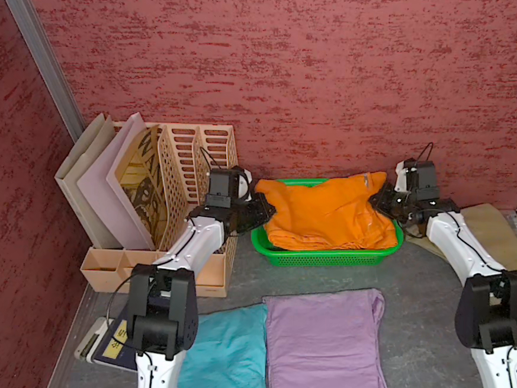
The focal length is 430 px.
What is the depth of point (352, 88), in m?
0.97
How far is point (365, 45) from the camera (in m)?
0.89
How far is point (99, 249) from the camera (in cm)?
102.2
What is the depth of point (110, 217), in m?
0.96
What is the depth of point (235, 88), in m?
0.97
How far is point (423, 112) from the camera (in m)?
1.02
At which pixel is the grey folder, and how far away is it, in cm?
(67, 178), 86.5 cm
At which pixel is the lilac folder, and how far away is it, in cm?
(124, 228), 97.5 cm
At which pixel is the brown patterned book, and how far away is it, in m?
(138, 177), 0.998 m
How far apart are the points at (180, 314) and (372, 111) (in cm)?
66.6
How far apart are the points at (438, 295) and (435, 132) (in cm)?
40.5
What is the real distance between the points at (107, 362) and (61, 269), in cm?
25.5
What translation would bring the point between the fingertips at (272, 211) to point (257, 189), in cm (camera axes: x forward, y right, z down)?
4.2, -4.1, -6.1
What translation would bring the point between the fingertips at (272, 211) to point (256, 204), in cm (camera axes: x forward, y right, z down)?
-10.1, -3.0, -0.7
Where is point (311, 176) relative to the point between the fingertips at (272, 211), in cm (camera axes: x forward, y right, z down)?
11.0, 10.0, -10.6
